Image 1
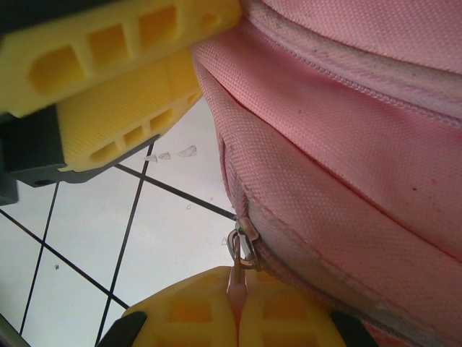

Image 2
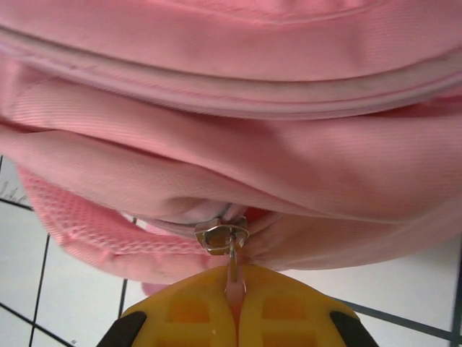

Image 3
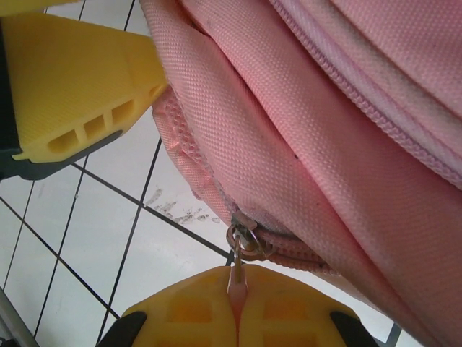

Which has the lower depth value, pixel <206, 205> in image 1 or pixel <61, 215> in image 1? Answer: pixel <206, 205> in image 1
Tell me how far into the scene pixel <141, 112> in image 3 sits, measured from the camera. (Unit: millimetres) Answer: 114
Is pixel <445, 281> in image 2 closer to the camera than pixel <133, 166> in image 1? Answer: yes
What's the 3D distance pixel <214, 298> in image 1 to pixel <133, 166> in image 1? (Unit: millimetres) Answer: 173
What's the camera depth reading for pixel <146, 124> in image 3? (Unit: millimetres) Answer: 253
